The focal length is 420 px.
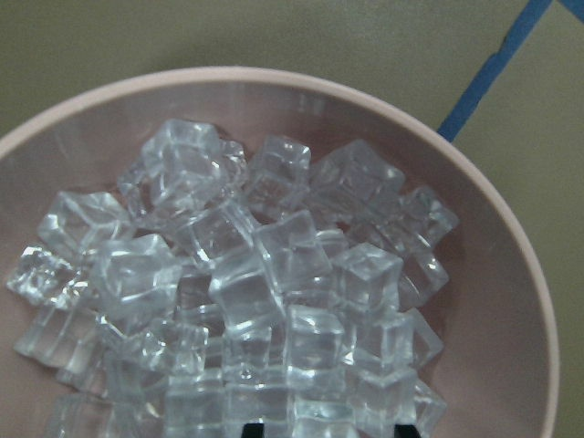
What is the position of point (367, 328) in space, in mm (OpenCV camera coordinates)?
(28, 43, 161)

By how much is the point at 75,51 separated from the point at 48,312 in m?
0.117

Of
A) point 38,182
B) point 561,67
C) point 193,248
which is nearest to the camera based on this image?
point 38,182

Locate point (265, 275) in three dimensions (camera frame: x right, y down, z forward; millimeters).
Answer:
(-10, 21, 151)

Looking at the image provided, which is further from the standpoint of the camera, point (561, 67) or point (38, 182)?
point (561, 67)

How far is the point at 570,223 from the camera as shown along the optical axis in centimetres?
23.1

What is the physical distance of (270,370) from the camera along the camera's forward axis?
16.0 centimetres

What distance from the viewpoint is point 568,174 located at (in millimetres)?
226

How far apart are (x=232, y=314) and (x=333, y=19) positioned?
0.144m

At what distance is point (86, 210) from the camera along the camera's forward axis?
15.2 centimetres

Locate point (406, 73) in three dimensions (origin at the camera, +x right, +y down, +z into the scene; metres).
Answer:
(0.056, -0.071, 0.209)

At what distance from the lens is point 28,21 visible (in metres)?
0.188

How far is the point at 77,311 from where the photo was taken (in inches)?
6.34

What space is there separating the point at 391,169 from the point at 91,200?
0.353 ft

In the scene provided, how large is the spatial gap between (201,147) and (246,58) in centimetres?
7.7

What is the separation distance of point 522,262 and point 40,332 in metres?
0.174

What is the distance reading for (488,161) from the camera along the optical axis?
22.1cm

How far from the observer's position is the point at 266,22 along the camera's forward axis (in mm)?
199

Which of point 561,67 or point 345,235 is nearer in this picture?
point 345,235

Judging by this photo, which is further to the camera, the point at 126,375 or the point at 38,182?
the point at 126,375

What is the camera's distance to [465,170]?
0.118m

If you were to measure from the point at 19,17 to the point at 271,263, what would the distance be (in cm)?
16.0

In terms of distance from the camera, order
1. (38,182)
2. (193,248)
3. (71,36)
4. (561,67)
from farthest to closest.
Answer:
(561,67)
(71,36)
(193,248)
(38,182)
